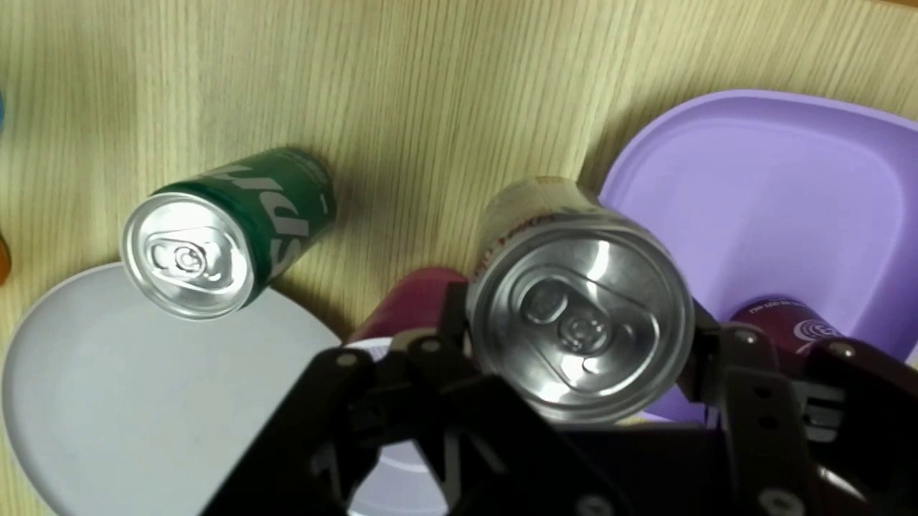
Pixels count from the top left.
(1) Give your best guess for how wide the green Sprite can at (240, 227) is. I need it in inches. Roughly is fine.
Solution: 2 in.
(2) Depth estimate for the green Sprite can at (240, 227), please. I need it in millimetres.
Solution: 199 mm.
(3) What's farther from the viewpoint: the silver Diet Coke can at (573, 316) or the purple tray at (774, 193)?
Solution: The purple tray.
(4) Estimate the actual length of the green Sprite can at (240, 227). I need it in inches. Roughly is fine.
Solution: 4 in.
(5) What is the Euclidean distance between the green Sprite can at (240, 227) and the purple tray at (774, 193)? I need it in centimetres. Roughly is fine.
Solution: 27 cm.
